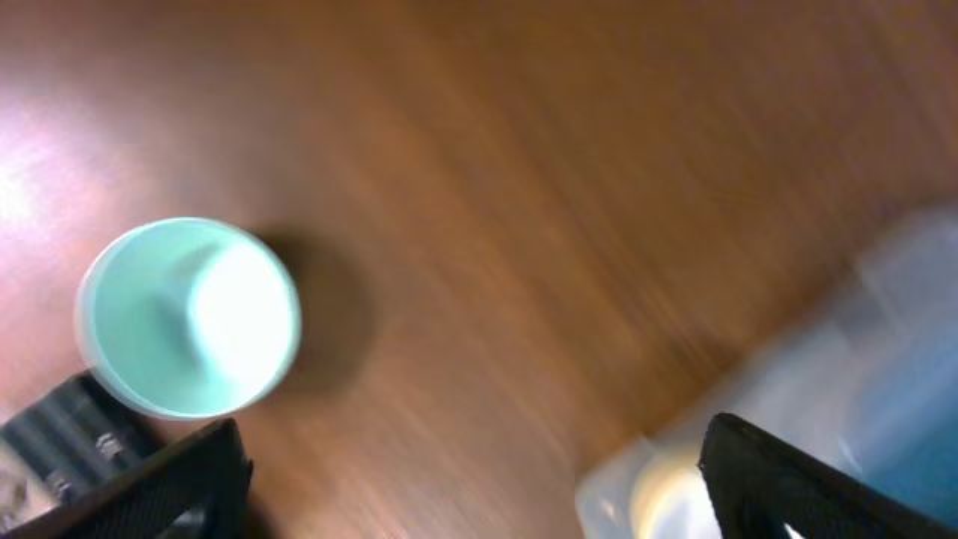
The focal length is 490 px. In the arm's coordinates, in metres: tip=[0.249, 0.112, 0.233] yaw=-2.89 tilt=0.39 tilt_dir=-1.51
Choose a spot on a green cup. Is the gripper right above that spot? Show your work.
Green cup: at (187, 301)
Spot straight below the gripper: (450, 294)
Offset right in the picture ≈ -0.177 m
Offset up in the picture ≈ -0.006 m
Picture right, in the arm's axes = (cos(yaw), sin(yaw)) = (cos(-2.89), sin(-2.89)) = (-0.969, -0.249)
Picture up, in the arm's axes = (-sin(yaw), cos(yaw)) = (0.249, -0.969)
Move = offset right × picture right + offset up × picture up = -0.177 × (-0.969, -0.249) + (-0.006) × (0.249, -0.969) = (0.170, 0.050) m
New position = tip + move = (0.249, 0.112) + (0.170, 0.050) = (0.419, 0.162) m
Length of the move = √(0.170² + 0.050²) = 0.177 m
Lined up (within 0.02 m)? 0.177 ≥ 0.02, so no
